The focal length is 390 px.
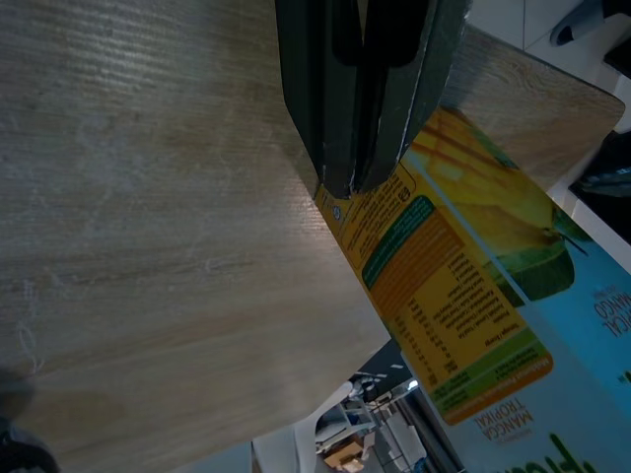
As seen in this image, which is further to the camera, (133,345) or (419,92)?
(133,345)

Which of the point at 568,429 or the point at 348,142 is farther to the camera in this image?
the point at 568,429

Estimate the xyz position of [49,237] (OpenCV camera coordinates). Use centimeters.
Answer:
(-12.3, -0.2, 18.0)

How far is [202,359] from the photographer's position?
34.6 cm

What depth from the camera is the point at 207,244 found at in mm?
232

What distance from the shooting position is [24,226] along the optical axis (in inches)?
6.63

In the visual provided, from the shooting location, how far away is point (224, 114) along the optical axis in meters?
0.169

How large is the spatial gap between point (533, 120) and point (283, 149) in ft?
0.646

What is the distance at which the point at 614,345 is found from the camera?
12.4 centimetres

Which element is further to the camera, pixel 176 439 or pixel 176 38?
pixel 176 439

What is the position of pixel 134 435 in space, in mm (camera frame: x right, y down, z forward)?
(-197, 208, 422)

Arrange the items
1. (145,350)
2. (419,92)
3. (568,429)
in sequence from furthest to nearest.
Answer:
1. (145,350)
2. (568,429)
3. (419,92)

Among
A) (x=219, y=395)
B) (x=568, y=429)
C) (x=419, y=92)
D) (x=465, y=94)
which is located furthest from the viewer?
(x=219, y=395)

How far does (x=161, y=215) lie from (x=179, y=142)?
45mm

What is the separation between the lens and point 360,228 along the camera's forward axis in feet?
0.639

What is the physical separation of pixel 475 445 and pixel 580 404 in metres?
0.045

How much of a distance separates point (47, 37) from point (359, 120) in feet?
0.356

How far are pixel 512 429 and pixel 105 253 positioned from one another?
199 millimetres

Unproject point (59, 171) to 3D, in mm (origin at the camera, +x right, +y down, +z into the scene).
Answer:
(-103, -29, 157)

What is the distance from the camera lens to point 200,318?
0.292m

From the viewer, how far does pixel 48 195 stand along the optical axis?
16.2cm

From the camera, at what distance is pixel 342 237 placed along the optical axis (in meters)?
0.209
